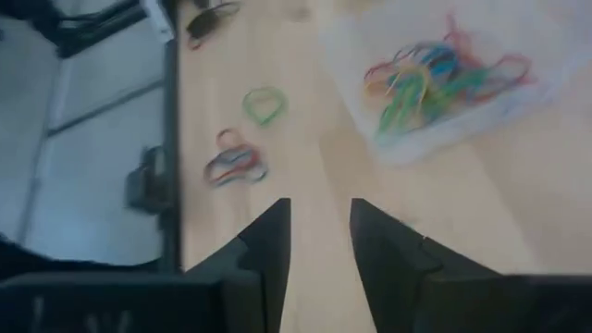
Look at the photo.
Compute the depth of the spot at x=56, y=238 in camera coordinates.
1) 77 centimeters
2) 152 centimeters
2) 152 centimeters
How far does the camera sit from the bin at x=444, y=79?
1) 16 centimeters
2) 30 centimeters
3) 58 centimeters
2) 30 centimeters
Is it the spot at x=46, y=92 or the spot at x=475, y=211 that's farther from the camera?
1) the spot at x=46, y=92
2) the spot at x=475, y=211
1) the spot at x=46, y=92
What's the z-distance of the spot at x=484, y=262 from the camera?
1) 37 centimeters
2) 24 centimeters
2) 24 centimeters
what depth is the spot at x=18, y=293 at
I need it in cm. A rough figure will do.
4 centimeters
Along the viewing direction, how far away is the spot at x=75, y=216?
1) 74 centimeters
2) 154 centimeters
2) 154 centimeters
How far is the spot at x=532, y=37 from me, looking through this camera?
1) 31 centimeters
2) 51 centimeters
1) 31 centimeters
